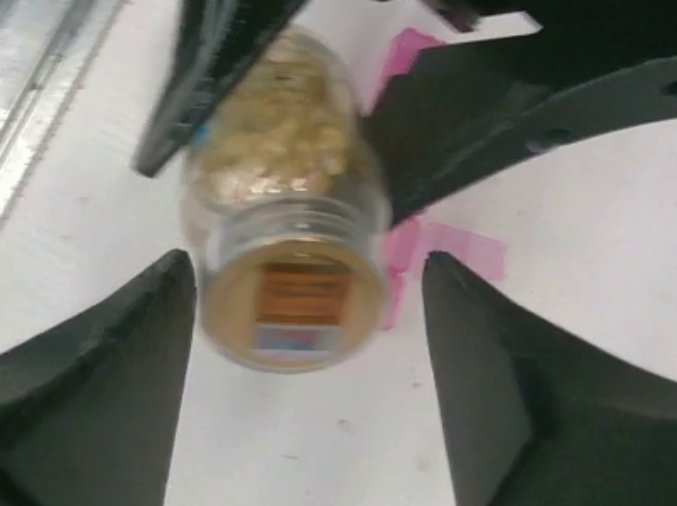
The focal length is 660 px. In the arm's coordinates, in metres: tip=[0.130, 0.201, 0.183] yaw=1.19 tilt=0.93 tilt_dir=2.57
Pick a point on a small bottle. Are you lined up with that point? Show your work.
Small bottle: at (286, 208)
Going straight down, the gripper lands at: (310, 266)
Gap right in the image ≈ -0.010 m
Gap up in the image ≈ 0.013 m
Image right, in the arm's axes = (cos(yaw), sin(yaw)) = (cos(1.19), sin(1.19)) = (0.372, 0.928)
Image up, in the arm's axes = (-sin(yaw), cos(yaw)) = (-0.928, 0.372)
Move = gap right × image right + gap up × image up = -0.010 × (0.372, 0.928) + 0.013 × (-0.928, 0.372) = (-0.016, -0.004) m
Target = tip + move = (0.130, 0.201) + (-0.016, -0.004) = (0.114, 0.197) m
Length of the move = √((-0.016)² + (-0.004)²) = 0.016 m
Lined up (within 0.02 m)? 0.016 < 0.02, so yes
